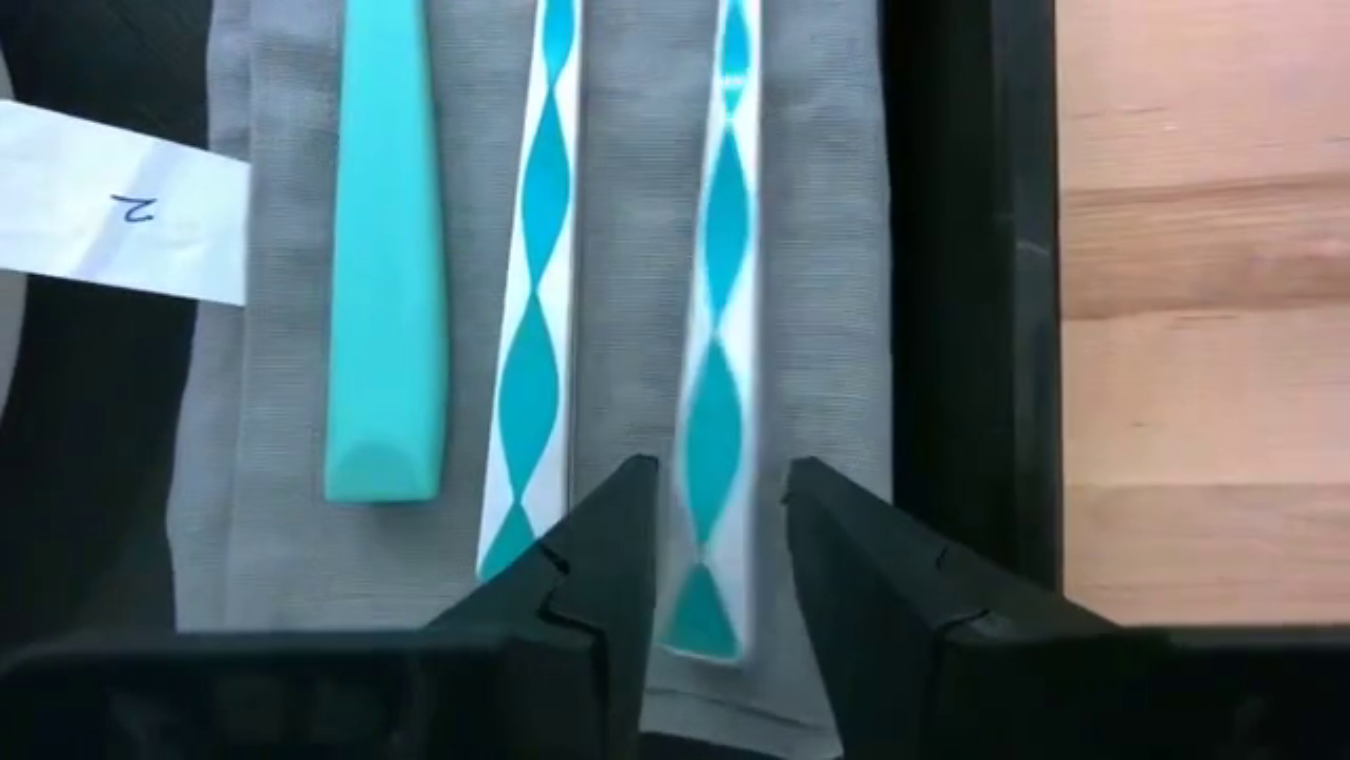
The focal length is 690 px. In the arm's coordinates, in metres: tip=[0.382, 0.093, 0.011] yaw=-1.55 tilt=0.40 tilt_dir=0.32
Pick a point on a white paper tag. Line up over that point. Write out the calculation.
White paper tag: pixel (117, 201)
Going straight down, the gripper lands at: (738, 489)
Offset right in the picture ~ -0.104 m
Offset up in the picture ~ 0.048 m
Picture right, in the arm's axes = (cos(yaw), sin(yaw)) = (cos(-1.55), sin(-1.55)) = (0.021, -1.000)
Picture up, in the arm's axes = (-sin(yaw), cos(yaw)) = (1.000, 0.021)
Move = offset right * picture right + offset up * picture up = -0.104 * (0.021, -1.000) + 0.048 * (1.000, 0.021) = (0.046, 0.105) m
New position = tip + move = (0.382, 0.093) + (0.046, 0.105) = (0.428, 0.198) m
Length of the move = sqrt(0.046**2 + 0.105**2) = 0.115 m
Lined up before moving (within 0.02 m)? 0.115 >= 0.02, so no
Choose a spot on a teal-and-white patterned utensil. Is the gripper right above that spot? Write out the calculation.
Teal-and-white patterned utensil: pixel (709, 402)
Going straight down, the gripper lands at: (738, 489)
Offset right in the picture ~ -0.005 m
Offset up in the picture ~ 0.014 m
Picture right, in the arm's axes = (cos(yaw), sin(yaw)) = (cos(-1.55), sin(-1.55)) = (0.021, -1.000)
Picture up, in the arm's axes = (-sin(yaw), cos(yaw)) = (1.000, 0.021)
Move = offset right * picture right + offset up * picture up = -0.005 * (0.021, -1.000) + 0.014 * (1.000, 0.021) = (0.014, 0.005) m
New position = tip + move = (0.382, 0.093) + (0.014, 0.005) = (0.396, 0.098) m
Length of the move = sqrt(0.014**2 + 0.005**2) = 0.015 m
Lined up (within 0.02 m)? 0.015 < 0.02, so yes
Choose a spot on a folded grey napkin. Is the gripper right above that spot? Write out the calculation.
Folded grey napkin: pixel (821, 252)
Going straight down, the gripper lands at: (738, 489)
Offset right in the picture ~ 0.015 m
Offset up in the picture ~ 0.041 m
Picture right, in the arm's axes = (cos(yaw), sin(yaw)) = (cos(-1.55), sin(-1.55)) = (0.021, -1.000)
Picture up, in the arm's axes = (-sin(yaw), cos(yaw)) = (1.000, 0.021)
Move = offset right * picture right + offset up * picture up = 0.015 * (0.021, -1.000) + 0.041 * (1.000, 0.021) = (0.041, -0.014) m
New position = tip + move = (0.382, 0.093) + (0.041, -0.014) = (0.423, 0.079) m
Length of the move = sqrt(0.041**2 + (-0.014)**2) = 0.043 m
Lined up (within 0.02 m)? 0.043 >= 0.02, so no
